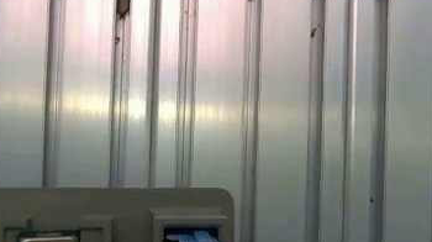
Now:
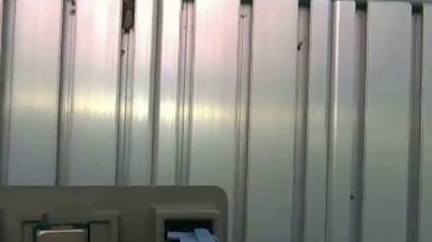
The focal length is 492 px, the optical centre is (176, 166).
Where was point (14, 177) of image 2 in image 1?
out of view
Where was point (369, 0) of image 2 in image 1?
out of view
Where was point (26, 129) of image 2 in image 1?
[10, 126]
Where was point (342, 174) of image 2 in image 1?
[360, 176]
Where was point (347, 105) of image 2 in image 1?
[366, 99]
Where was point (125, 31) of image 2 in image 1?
[120, 16]
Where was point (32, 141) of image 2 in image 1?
[17, 140]
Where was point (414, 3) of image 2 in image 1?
out of view
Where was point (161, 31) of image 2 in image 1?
[159, 17]
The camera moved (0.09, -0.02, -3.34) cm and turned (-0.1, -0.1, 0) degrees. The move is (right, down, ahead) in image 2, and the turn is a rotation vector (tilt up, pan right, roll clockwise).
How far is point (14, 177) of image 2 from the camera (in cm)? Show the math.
In image 1: out of view, so can't triangulate
Depth ≈ 32.5 cm
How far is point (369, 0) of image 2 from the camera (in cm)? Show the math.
In image 1: out of view, so can't triangulate
Depth ≈ 33.7 cm
